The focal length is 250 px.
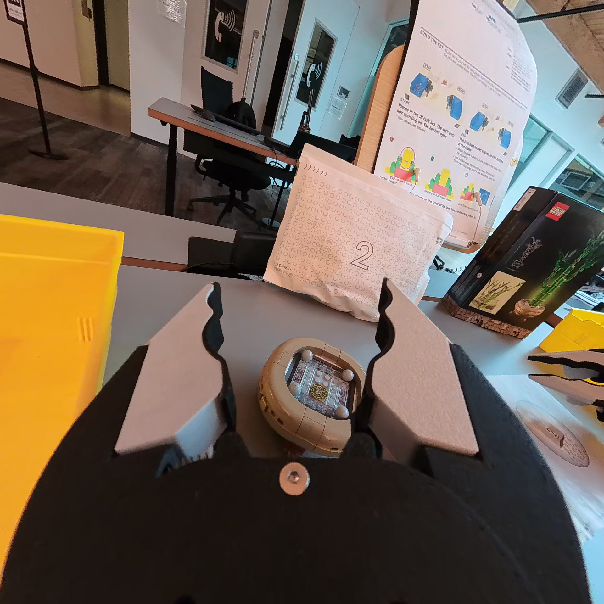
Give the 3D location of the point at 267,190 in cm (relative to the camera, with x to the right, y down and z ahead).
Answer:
(-50.5, -161.6, 368.3)

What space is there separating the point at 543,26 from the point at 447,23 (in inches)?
224.27

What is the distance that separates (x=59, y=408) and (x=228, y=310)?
0.171 metres

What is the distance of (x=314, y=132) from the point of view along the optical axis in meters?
4.168

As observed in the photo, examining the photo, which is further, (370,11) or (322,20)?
(370,11)

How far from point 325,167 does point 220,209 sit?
2419 mm

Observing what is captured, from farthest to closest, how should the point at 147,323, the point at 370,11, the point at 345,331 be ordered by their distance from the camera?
the point at 370,11 > the point at 345,331 > the point at 147,323

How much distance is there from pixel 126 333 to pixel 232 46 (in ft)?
14.041

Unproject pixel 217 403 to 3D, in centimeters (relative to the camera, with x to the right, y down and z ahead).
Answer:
(-2.3, 2.8, 6.9)

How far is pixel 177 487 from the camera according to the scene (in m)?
0.049

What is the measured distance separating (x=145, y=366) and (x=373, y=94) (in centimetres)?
43.1

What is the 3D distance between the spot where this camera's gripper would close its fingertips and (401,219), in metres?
0.285

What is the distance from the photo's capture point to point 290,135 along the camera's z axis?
3772 mm

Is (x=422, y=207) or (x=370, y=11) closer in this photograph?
(x=422, y=207)

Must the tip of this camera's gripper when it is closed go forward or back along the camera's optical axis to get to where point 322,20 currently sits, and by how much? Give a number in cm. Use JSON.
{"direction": "forward", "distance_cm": 300.1}

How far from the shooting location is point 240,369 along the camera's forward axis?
0.253 meters

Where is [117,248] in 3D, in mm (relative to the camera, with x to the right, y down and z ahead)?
(-134, -39, 185)

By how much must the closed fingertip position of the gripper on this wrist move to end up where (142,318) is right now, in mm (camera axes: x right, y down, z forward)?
(-164, 32, 108)

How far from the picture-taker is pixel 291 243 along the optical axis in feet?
1.200

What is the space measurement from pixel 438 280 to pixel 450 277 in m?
0.096

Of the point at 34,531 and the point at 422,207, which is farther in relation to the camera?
the point at 422,207

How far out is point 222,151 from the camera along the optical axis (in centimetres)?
136.5

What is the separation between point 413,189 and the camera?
16.11 inches

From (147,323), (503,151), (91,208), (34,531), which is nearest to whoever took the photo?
(34,531)

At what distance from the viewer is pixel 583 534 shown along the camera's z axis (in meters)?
0.236

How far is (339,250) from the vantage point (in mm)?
360

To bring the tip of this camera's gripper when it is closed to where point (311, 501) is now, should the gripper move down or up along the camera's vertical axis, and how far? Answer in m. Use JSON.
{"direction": "down", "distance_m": 0.051}
